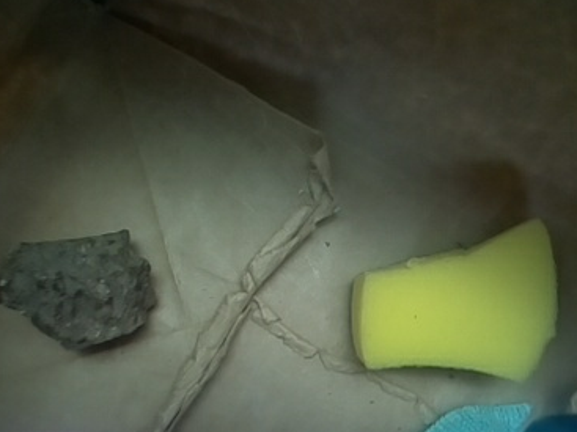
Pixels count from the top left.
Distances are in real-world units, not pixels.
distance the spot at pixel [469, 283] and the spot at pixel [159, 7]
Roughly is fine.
Straight line: 13 cm.

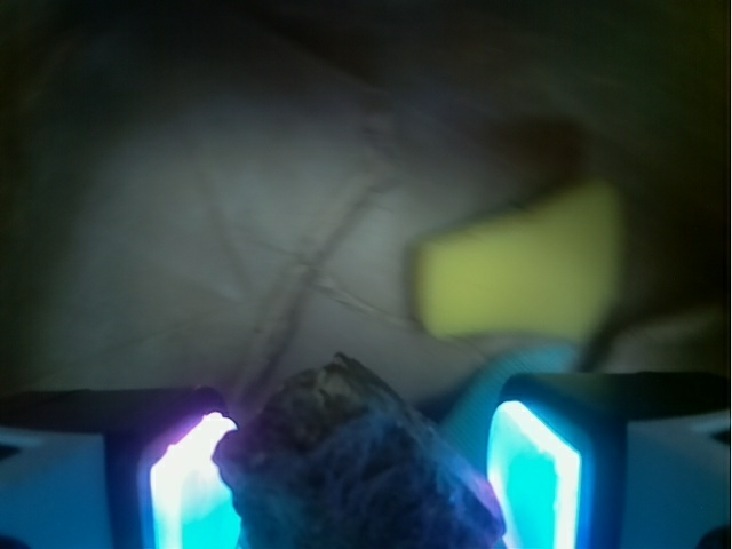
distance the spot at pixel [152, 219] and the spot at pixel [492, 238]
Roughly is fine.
Straight line: 11 cm.

